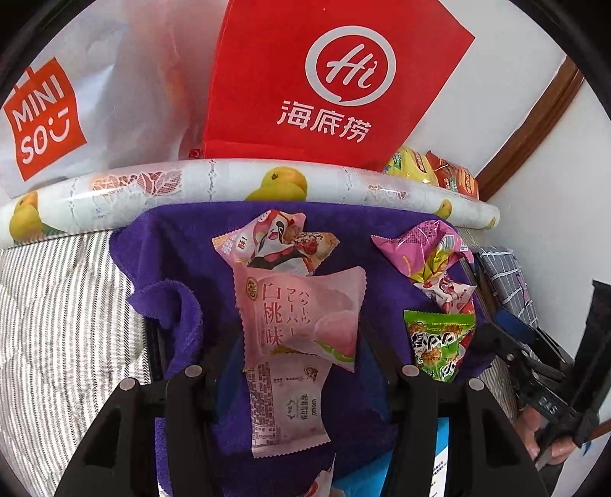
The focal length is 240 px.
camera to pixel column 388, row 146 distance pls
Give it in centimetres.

23.6

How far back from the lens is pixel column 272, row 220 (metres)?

0.147

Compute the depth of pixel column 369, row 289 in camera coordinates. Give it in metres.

0.218

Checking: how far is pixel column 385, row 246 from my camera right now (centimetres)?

23.3

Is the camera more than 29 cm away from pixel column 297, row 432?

no

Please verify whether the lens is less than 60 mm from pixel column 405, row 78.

no

